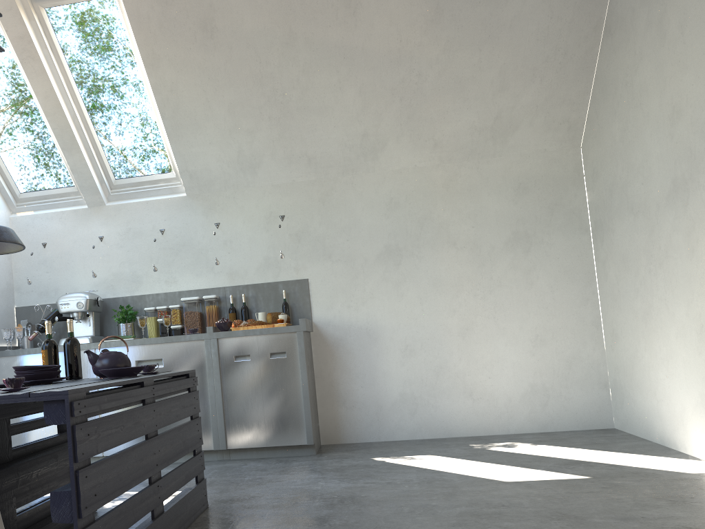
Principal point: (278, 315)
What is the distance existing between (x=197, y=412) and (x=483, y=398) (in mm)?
2766

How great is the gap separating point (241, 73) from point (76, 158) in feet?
5.61

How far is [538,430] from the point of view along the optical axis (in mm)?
5044

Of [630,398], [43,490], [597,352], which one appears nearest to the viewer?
[43,490]

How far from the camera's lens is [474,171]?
5.21 m

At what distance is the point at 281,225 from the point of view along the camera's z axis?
5447mm

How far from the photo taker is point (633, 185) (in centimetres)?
419

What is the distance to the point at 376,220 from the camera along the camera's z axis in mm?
5320

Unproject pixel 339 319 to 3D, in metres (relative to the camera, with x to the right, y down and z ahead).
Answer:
(0.54, 0.03, 5.34)

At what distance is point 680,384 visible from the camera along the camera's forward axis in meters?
3.82

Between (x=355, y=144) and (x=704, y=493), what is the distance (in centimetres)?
351

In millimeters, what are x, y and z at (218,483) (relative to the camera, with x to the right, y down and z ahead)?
(-416, 1136, 4091)

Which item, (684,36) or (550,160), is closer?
(684,36)

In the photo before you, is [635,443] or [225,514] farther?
[635,443]

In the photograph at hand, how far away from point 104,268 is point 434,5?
11.7 feet

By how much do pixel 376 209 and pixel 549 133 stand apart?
5.05 feet

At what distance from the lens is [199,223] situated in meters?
5.57

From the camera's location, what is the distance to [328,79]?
4.77m

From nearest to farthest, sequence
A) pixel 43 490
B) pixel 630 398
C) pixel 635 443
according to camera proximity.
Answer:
pixel 43 490 < pixel 635 443 < pixel 630 398

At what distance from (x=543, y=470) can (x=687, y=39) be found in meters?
2.61

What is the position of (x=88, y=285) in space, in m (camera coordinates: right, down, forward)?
(-1.79, -0.29, 5.71)

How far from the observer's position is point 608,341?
4.90 meters

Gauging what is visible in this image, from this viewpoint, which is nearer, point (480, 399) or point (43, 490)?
point (43, 490)
